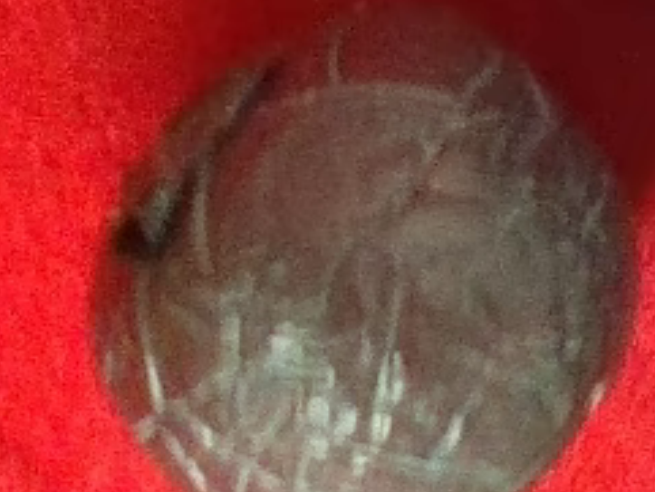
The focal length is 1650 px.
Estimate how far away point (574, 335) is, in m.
0.163
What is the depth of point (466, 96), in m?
0.161
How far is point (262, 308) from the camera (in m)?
0.158
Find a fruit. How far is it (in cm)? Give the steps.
Location: (357, 289)
Edge pixels: (160, 460), (567, 125)
Span in pixels = √((567 - 160)² + (460 - 125)²) = 527 px
True span ≈ 5.3 cm
Distance = focal length × true span / span in pixels = 1650 × 5.3 / 527 = 16.6 cm
